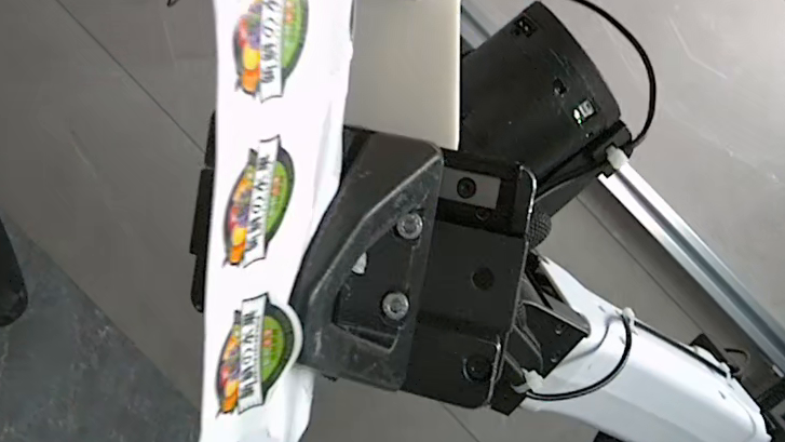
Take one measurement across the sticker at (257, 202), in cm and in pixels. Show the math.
Actual size ≈ 2.2 cm
Edge pixels: (235, 265), (279, 143)
Size in pixels = √((279 - 235)² + (265 - 143)²) = 130 px
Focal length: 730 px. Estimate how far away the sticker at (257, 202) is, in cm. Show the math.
Distance = focal length · actual size / size in pixels = 730 · 2.2 / 130 = 12.4 cm
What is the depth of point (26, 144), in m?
0.832
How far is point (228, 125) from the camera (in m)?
0.118
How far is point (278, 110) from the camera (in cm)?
12.9
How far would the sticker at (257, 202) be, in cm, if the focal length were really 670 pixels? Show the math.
Distance = focal length · actual size / size in pixels = 670 · 2.2 / 130 = 11.3 cm
